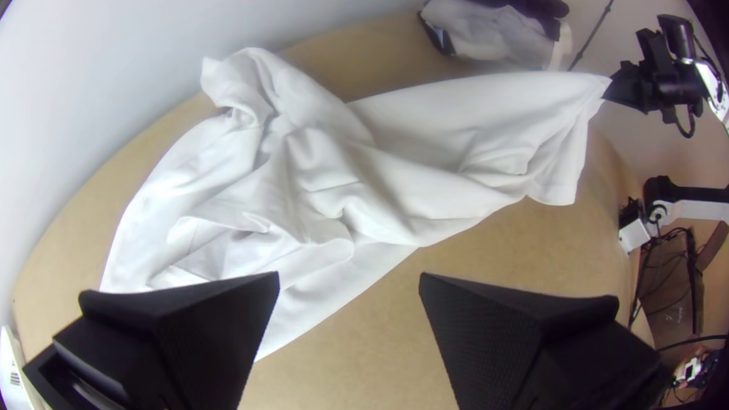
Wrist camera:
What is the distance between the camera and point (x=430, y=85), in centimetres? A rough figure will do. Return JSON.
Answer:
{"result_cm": 27}
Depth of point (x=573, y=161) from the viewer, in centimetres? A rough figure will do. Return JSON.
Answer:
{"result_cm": 23}
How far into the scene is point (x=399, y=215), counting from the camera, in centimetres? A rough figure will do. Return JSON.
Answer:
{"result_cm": 22}
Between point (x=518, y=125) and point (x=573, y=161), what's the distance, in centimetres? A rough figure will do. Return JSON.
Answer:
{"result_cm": 8}
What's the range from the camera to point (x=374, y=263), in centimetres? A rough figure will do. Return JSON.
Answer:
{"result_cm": 24}
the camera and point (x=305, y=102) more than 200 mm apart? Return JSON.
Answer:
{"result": true}
